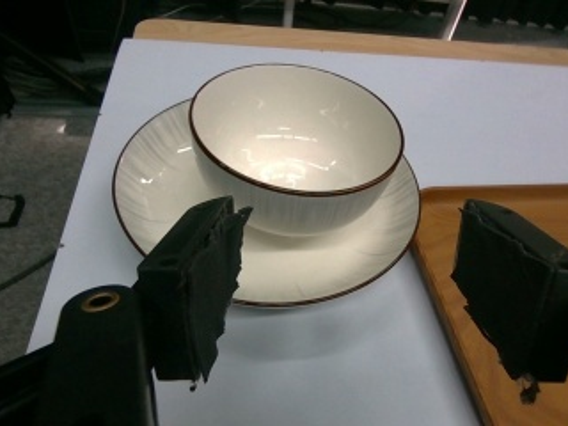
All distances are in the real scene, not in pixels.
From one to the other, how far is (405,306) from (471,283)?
13.3cm

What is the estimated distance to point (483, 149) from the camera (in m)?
0.325

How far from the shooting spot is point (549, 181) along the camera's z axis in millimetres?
305

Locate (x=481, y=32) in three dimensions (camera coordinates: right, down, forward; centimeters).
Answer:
(109.7, -100.0, 204.8)

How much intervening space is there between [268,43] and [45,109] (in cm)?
113.4

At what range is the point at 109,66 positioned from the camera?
4.471 feet

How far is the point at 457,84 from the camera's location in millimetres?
399

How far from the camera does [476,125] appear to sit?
1.147 feet

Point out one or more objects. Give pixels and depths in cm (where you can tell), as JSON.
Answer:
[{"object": "plate", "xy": [327, 258], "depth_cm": 22.5}, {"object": "bowl", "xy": [297, 144]}]

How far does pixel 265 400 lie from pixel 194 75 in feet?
0.928

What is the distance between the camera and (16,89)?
1.304m

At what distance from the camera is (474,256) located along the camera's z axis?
0.089 meters

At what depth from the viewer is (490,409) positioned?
180 mm

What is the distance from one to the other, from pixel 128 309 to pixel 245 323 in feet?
0.466

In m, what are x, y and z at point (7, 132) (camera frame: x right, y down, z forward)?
(-0.817, -0.240, 1.201)

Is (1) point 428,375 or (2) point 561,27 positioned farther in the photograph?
(2) point 561,27

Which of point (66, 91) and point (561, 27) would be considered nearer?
point (66, 91)
